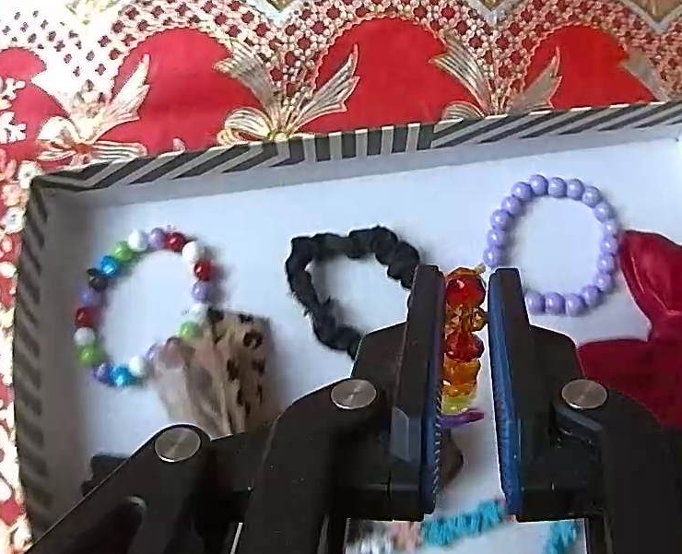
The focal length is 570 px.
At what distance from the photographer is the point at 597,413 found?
0.237 ft

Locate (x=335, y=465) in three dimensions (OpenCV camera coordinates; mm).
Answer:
(-2, 25, 72)

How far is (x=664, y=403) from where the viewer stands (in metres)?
0.202

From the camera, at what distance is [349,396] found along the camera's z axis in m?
0.083

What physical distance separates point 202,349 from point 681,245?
0.709 ft

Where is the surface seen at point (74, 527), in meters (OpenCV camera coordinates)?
(-0.034, 0.032, 0.061)

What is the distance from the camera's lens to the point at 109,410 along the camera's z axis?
22.9cm

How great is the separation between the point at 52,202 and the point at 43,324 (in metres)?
0.055

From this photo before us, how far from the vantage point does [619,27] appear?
10.52 inches

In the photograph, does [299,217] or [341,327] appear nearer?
[341,327]

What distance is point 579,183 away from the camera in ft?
0.813

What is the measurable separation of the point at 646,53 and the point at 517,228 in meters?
0.138

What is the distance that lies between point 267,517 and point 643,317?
0.225 meters

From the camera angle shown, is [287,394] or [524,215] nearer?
[287,394]

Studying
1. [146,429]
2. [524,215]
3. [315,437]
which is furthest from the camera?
[524,215]

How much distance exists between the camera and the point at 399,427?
7.9 centimetres

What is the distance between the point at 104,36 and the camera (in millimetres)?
262

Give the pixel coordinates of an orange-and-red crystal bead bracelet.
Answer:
(464, 339)
